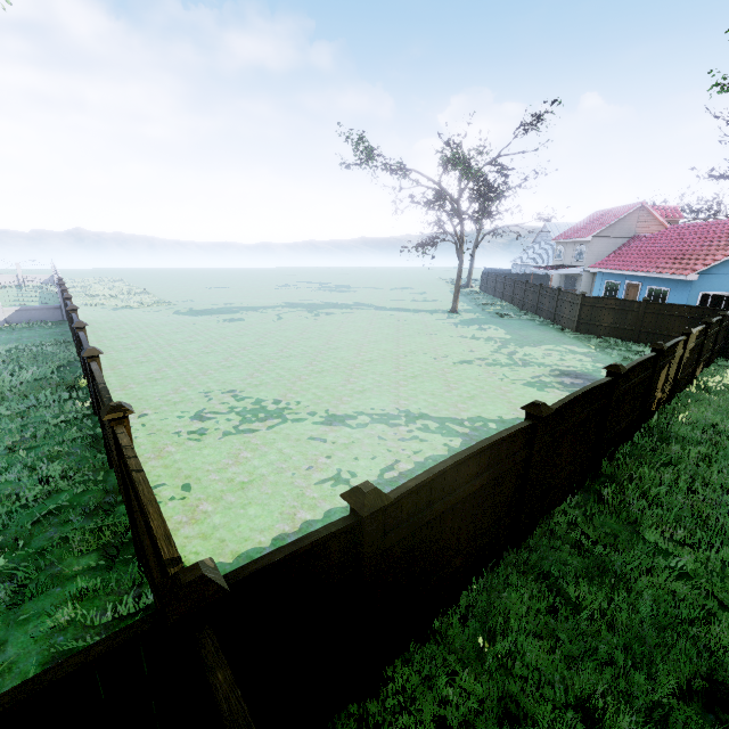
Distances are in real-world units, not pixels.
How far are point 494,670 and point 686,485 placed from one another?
5.52m

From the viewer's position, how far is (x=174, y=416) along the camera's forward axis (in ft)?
33.0

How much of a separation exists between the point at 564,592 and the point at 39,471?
9.60 meters

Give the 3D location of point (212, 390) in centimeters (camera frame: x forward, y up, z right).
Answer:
(1198, -84, -500)

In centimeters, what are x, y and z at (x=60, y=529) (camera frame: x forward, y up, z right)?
(599, -270, -499)

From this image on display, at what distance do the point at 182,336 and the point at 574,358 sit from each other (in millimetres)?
19362

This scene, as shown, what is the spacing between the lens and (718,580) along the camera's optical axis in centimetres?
523

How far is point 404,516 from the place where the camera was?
3.54 m

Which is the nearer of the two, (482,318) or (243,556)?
(243,556)

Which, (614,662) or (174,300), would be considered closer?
(614,662)

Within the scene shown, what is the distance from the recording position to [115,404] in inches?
177

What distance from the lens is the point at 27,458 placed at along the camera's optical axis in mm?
7898

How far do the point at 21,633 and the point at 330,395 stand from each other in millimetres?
8311

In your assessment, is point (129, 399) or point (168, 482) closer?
point (168, 482)

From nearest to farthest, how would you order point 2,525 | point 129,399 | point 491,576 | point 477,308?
1. point 491,576
2. point 2,525
3. point 129,399
4. point 477,308

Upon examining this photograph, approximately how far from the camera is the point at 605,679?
383cm

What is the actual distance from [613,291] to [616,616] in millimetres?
28196

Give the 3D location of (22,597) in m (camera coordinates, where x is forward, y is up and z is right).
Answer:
(4.72, -3.02, -4.43)

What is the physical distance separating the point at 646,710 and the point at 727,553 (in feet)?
11.0

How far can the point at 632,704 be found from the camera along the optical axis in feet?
12.2

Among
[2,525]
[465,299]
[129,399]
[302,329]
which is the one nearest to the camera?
[2,525]

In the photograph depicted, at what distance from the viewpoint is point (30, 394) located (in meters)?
11.2

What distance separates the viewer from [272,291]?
4284cm
